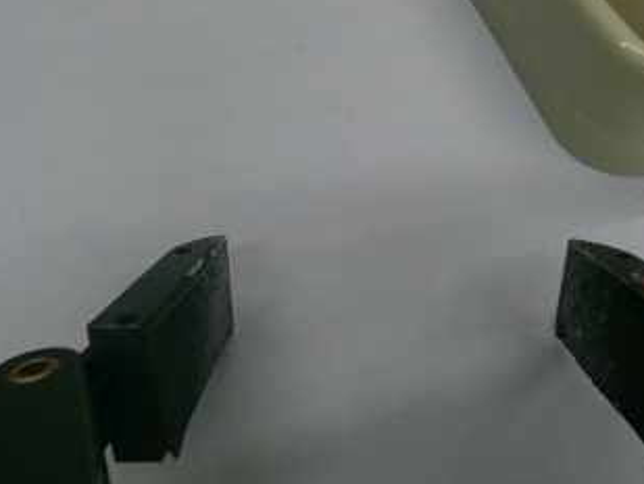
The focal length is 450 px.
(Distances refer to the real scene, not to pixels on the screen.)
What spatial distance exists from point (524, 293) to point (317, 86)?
8.3 cm

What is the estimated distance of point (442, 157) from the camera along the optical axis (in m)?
0.122

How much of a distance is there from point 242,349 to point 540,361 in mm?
65

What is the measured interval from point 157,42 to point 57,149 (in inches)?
1.83

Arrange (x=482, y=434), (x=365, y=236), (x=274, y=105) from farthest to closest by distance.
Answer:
1. (x=274, y=105)
2. (x=365, y=236)
3. (x=482, y=434)

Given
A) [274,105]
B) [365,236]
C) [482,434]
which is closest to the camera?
[482,434]

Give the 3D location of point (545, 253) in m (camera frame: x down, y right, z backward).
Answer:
(0.003, 0.055, -0.107)

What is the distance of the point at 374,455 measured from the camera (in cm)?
8.9

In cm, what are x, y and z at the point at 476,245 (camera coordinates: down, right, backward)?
(0.1, 3.8, -10.9)

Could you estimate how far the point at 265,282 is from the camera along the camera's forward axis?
0.353 feet

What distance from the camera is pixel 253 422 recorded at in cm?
9.4

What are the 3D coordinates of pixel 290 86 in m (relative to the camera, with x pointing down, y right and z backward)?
(-0.046, -0.009, -0.136)

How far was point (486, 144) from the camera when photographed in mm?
123

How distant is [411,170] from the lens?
12.0cm

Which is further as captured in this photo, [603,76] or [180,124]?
[180,124]

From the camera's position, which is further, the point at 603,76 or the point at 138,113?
the point at 138,113

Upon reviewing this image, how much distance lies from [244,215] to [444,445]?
0.070 m

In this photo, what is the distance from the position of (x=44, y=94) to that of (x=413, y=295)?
12.2 centimetres

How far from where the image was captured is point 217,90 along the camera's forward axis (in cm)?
13.6

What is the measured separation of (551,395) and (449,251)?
0.126ft

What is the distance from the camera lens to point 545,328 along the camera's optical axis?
0.099 metres

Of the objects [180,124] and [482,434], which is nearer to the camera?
[482,434]

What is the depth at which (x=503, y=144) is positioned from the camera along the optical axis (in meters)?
0.123
